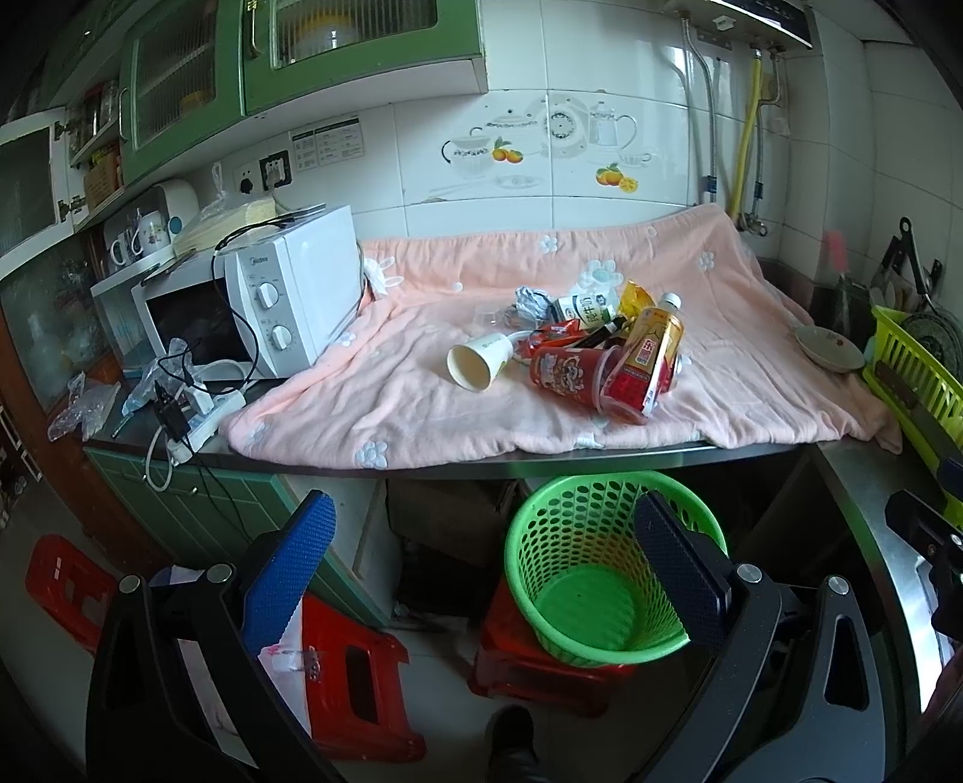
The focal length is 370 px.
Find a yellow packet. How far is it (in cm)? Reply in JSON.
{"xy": [633, 300], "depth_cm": 52.7}
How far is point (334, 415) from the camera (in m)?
0.490
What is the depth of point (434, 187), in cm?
71.4
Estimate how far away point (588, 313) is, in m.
0.618
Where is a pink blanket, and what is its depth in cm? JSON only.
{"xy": [379, 400], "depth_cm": 50.9}
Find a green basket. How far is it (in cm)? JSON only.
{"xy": [583, 585], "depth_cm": 56.1}
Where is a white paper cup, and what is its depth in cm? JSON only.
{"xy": [476, 362], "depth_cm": 52.9}
